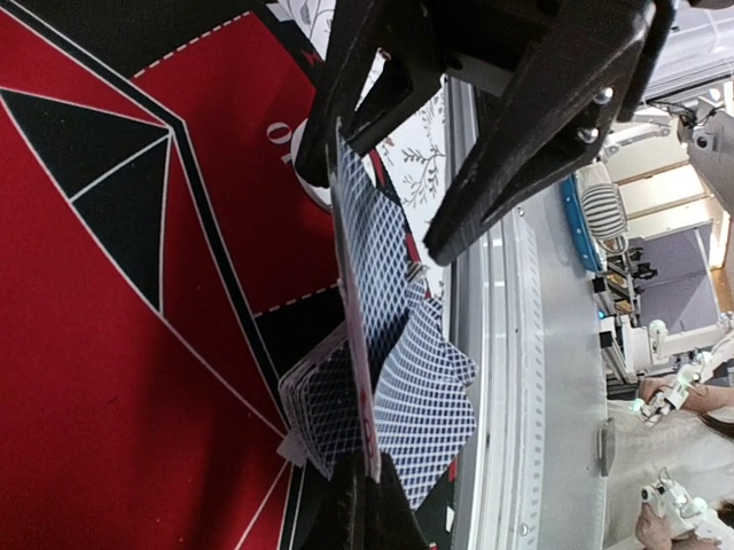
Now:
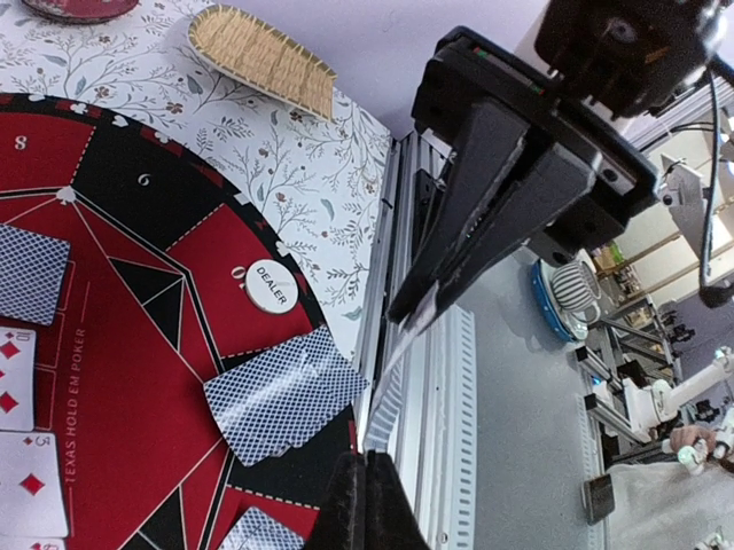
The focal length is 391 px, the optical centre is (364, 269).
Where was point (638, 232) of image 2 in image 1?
[613, 162]
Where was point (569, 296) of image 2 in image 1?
[601, 221]
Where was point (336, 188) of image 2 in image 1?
hidden
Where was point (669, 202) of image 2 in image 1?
[703, 144]
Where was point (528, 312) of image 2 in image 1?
[565, 233]
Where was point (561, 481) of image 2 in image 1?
[588, 431]
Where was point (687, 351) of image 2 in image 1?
[647, 289]
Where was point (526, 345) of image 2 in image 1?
[566, 272]
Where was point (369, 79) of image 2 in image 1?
out of view
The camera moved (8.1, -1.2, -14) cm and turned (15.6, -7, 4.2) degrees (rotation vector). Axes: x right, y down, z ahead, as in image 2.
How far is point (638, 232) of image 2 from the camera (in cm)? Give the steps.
Match in image 1: (613, 162)
Lens distortion: too large to triangulate
Depth ≈ 374.3 cm
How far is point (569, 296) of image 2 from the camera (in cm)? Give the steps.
Match in image 1: (601, 221)
Lens distortion: too large to triangulate
Depth ≈ 66.6 cm
